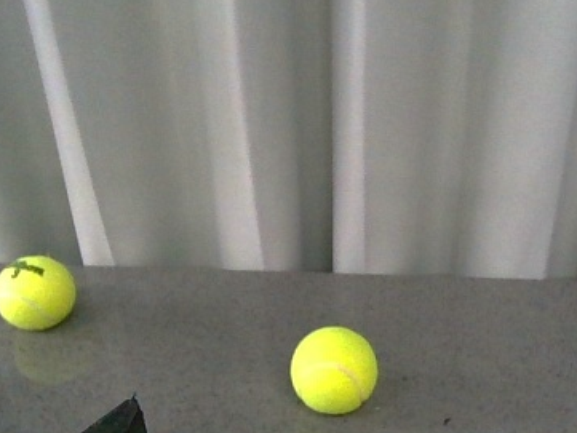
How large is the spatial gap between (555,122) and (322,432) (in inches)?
14.15

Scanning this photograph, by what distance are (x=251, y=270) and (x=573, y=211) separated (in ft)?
1.164

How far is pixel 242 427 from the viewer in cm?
48.1

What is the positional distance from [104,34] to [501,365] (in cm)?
47.2

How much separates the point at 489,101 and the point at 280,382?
1.094 feet

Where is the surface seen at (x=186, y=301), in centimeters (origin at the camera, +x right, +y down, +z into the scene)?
(-10.3, 8.7, 65.4)

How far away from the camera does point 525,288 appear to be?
2.137ft

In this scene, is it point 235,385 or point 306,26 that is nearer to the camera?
point 235,385

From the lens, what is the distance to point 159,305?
0.646 meters

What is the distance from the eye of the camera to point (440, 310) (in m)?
0.620

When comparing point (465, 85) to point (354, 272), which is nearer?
point (465, 85)

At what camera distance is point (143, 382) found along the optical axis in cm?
53.7

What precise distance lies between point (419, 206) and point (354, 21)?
20.5cm

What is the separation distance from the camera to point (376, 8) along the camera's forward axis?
1.856 feet

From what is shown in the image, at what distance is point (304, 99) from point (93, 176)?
227mm

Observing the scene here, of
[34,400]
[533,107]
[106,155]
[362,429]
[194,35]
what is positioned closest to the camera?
[362,429]

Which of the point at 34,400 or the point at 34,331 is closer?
the point at 34,400

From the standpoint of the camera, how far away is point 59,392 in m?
0.532

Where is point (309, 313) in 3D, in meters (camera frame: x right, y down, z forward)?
(0.021, 0.096, 0.623)

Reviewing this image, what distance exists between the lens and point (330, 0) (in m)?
0.591

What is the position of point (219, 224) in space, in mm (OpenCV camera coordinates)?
(-74, 10, 714)

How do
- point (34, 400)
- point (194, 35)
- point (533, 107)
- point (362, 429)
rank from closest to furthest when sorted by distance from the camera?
point (362, 429), point (34, 400), point (533, 107), point (194, 35)

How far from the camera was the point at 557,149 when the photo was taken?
1.975 feet
